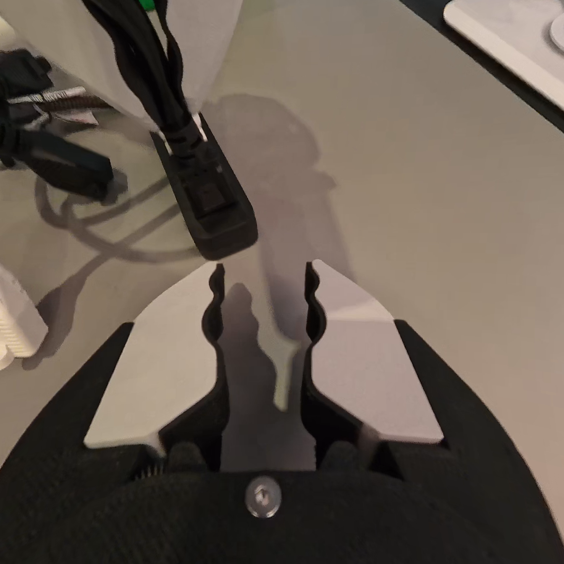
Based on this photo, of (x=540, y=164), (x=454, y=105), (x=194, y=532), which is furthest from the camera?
(x=454, y=105)

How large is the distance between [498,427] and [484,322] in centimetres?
11.2

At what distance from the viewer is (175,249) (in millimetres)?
190

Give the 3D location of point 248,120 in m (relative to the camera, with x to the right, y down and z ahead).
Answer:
(-0.028, -0.127, 0.242)

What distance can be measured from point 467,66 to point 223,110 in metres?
0.202

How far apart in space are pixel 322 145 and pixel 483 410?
20.2 centimetres

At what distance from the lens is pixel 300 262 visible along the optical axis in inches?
7.22

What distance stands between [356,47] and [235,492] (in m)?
0.341

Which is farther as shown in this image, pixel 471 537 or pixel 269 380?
pixel 269 380

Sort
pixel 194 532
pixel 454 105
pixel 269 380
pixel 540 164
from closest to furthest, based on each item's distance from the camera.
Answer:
pixel 194 532 < pixel 269 380 < pixel 540 164 < pixel 454 105

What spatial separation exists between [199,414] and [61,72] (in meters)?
0.369

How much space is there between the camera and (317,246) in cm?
18.8

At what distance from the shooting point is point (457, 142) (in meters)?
0.221

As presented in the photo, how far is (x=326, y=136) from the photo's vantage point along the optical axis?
0.230 m

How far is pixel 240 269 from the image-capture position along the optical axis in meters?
0.182

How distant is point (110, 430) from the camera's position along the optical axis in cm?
6.2

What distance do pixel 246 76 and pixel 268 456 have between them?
0.289m

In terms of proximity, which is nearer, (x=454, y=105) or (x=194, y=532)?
(x=194, y=532)

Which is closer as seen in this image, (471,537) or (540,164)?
(471,537)

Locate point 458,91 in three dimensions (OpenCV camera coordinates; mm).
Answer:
(135, -147, 245)

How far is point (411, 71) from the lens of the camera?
25.9cm

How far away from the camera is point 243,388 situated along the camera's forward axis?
15.2cm

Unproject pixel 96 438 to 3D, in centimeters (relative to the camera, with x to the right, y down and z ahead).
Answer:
(-3.8, 3.2, 6.1)
